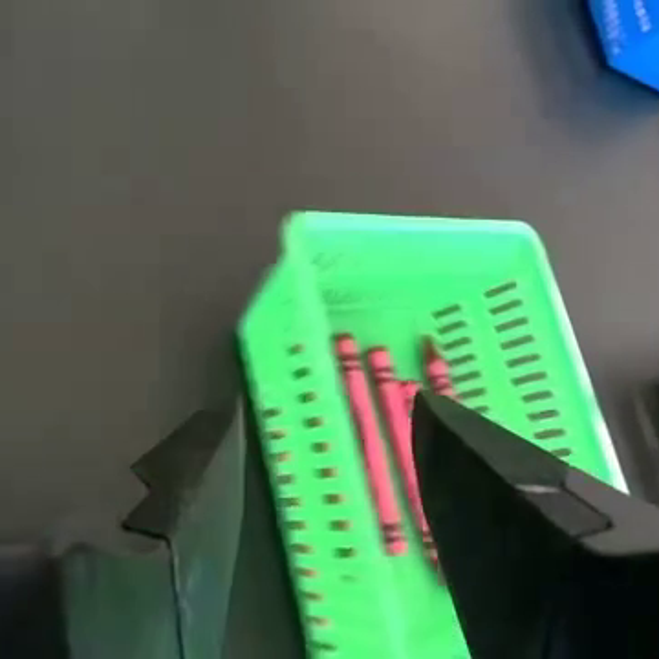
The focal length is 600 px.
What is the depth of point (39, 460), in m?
0.163
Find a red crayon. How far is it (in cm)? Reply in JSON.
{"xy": [436, 367], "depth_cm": 24.1}
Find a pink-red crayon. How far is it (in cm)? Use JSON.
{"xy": [359, 396], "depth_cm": 21.4}
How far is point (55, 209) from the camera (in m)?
0.188
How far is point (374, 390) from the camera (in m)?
0.224
